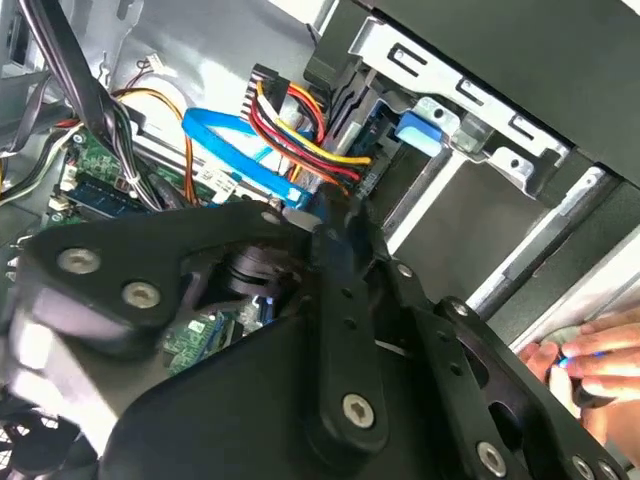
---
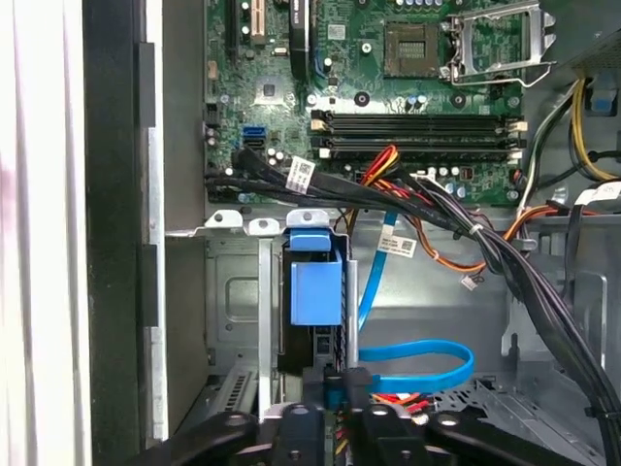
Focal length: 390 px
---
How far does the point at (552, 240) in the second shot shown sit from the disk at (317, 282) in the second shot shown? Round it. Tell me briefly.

Roughly 7 in in a straight line.

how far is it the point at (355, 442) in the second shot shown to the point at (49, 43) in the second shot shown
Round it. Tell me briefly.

14 in

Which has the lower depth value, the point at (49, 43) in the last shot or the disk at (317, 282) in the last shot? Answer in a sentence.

The nearer one is the disk at (317, 282) in the last shot.

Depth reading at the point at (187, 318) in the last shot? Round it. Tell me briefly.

Around 10 in.

